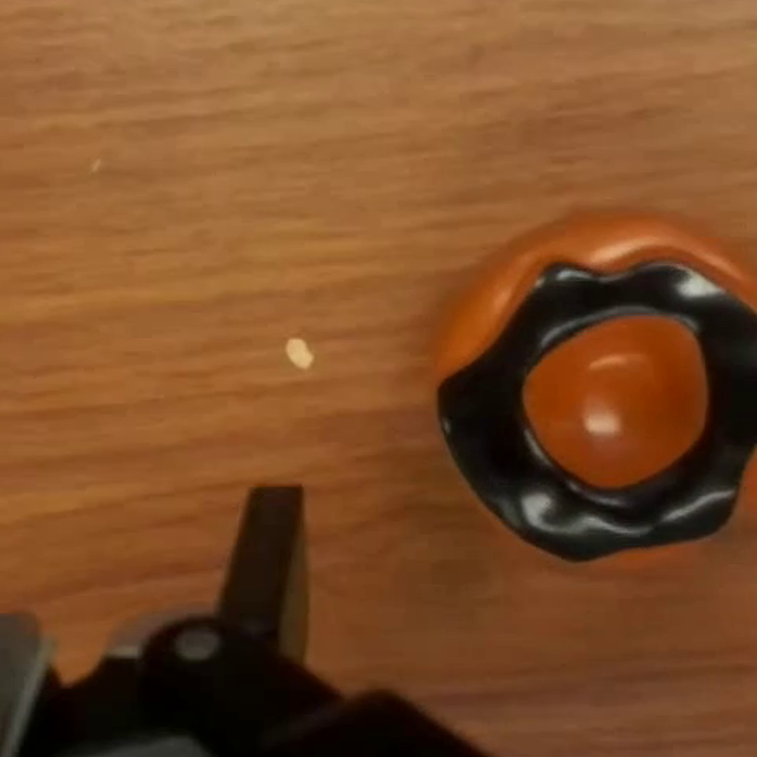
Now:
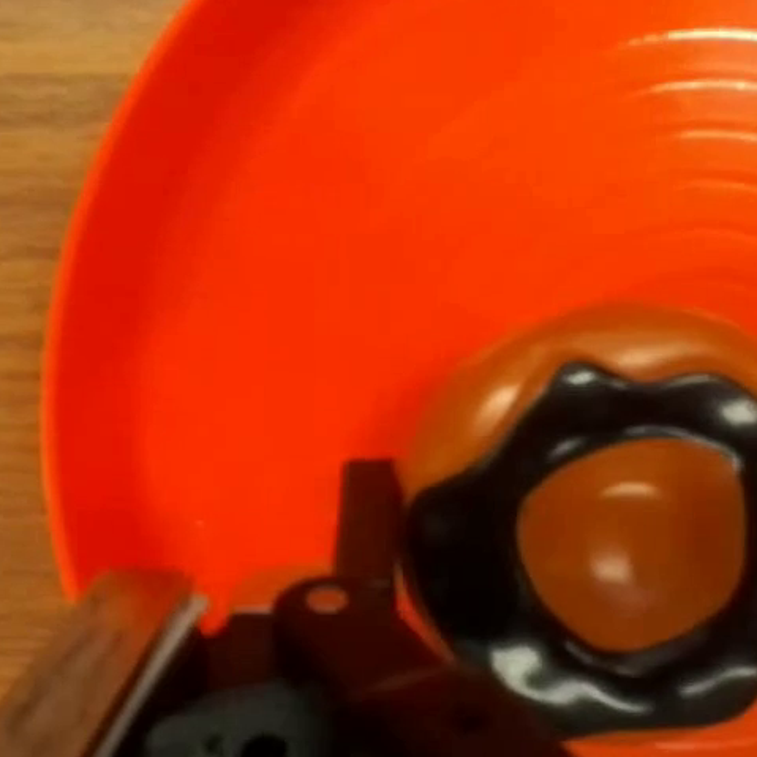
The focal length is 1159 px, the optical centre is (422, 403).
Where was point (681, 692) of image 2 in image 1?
moved
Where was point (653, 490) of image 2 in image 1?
moved
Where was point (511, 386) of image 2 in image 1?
moved
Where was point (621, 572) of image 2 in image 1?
moved
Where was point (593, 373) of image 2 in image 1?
moved
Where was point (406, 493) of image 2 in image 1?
moved
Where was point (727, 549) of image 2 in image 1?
moved
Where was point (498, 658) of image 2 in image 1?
on the gripper
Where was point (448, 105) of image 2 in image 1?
out of view
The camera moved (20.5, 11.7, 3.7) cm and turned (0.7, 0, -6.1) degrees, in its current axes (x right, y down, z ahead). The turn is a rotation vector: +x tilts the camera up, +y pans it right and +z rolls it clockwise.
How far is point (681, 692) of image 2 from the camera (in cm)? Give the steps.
In image 1: it moved, so can't triangulate
Depth: about 13.9 cm
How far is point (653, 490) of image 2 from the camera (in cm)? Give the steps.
In image 1: it moved, so can't triangulate
Depth: about 14.1 cm
